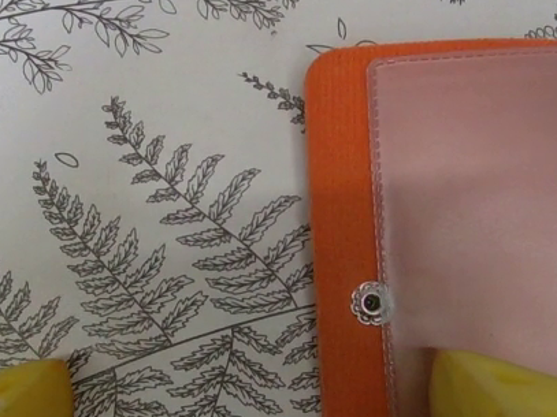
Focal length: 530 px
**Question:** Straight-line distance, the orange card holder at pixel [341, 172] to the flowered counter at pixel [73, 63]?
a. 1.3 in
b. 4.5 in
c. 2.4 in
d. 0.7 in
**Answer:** c

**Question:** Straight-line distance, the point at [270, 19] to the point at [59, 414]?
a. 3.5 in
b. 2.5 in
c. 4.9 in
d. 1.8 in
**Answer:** a

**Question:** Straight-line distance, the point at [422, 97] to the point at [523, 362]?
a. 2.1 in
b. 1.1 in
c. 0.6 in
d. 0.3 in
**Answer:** a

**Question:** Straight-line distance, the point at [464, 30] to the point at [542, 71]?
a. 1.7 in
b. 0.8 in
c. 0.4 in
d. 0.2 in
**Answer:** b

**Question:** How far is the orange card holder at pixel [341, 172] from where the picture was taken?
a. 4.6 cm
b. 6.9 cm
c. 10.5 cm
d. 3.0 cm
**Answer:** c

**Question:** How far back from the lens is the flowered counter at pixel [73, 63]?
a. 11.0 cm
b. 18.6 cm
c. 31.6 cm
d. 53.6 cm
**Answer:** a

